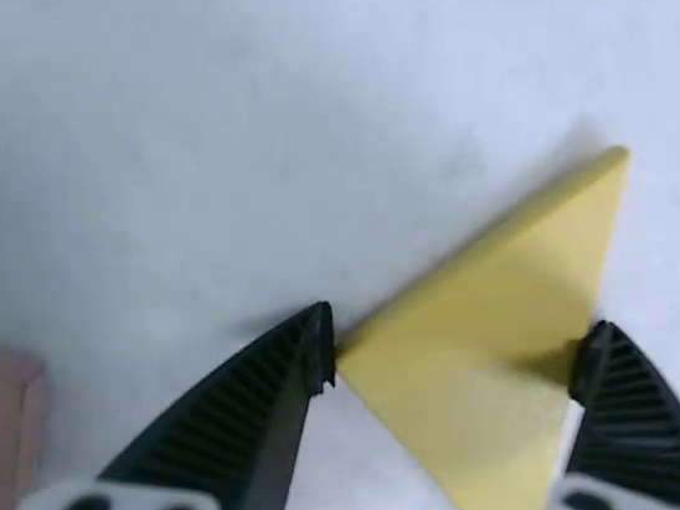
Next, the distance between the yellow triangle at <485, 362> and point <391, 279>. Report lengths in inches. 1.1
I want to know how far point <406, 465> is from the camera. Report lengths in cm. 12.9
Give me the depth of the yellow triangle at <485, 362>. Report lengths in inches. 4.6
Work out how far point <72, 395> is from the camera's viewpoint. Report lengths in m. 0.128
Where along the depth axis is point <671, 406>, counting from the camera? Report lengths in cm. 9.0
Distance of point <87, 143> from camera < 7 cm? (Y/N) N
